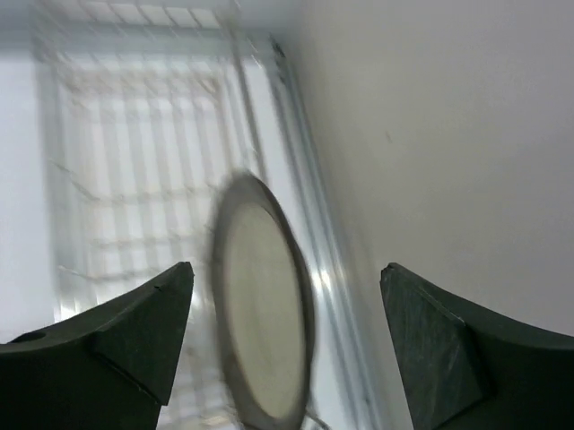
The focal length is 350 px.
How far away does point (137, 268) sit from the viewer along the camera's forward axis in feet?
1.332

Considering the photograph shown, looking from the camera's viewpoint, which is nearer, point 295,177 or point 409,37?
point 409,37

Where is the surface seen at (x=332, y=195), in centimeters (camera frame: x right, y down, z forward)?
(5.9, -3.6, 54.3)

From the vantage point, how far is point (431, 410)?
9.8 cm

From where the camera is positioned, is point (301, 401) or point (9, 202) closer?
point (301, 401)

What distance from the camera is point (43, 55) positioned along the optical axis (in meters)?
0.438

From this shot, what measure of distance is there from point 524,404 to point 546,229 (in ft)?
0.808

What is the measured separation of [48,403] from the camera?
6.0 centimetres

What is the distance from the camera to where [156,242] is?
0.420 meters

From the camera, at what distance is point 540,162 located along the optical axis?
25.4 centimetres

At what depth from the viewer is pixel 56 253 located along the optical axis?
1.269ft

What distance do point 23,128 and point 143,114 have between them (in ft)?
0.436

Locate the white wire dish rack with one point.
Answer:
(134, 179)

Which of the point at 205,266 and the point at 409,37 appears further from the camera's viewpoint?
the point at 205,266

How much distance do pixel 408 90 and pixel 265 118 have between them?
8.71 inches

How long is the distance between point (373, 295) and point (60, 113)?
462 mm

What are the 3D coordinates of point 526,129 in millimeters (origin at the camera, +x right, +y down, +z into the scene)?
(173, -67, 259)

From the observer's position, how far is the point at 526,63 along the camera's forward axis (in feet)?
0.825
